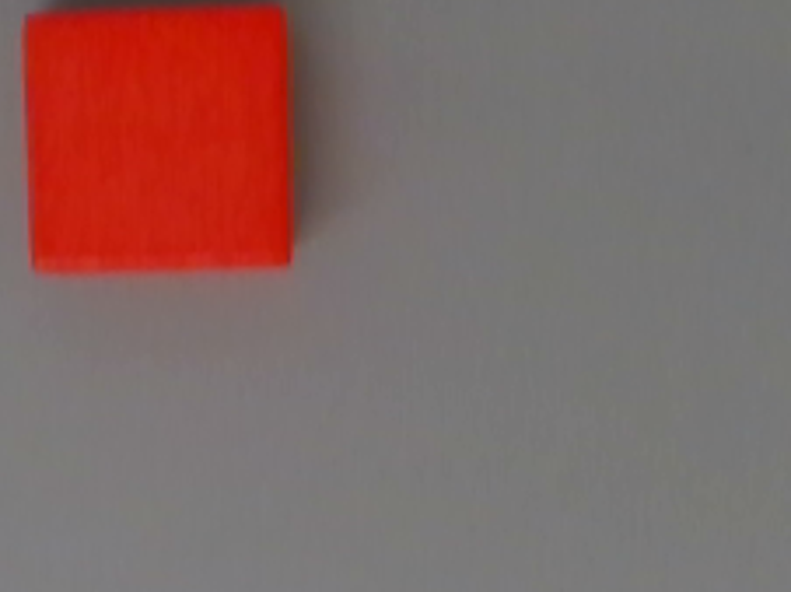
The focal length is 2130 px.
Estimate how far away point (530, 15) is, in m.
0.382
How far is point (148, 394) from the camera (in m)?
0.387
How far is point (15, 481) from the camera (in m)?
0.388
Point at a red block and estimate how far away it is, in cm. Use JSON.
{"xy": [159, 141], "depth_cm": 36.3}
